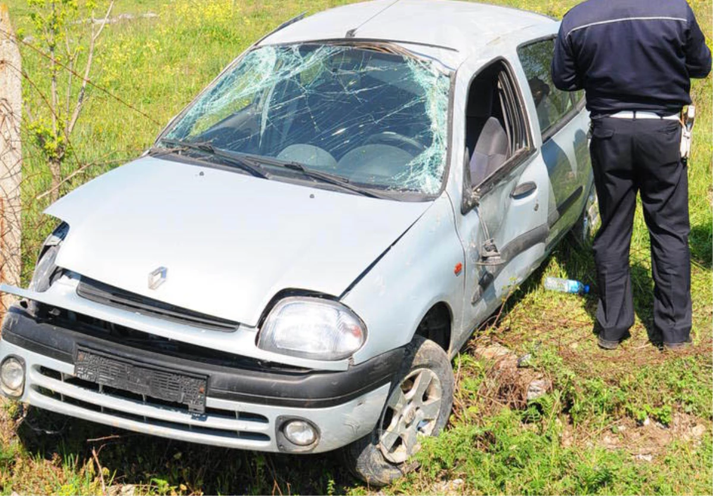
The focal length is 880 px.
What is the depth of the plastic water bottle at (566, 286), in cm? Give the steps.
Edges: (543, 282), (589, 289)
Real size ≈ 28.5 cm
Size in pixels = √((589 − 543)² + (289 − 282)²) = 47 px
Distance from the camera = focal length × real size ÷ size in pixels = 880 × 28.5 ÷ 47 = 533.6 cm
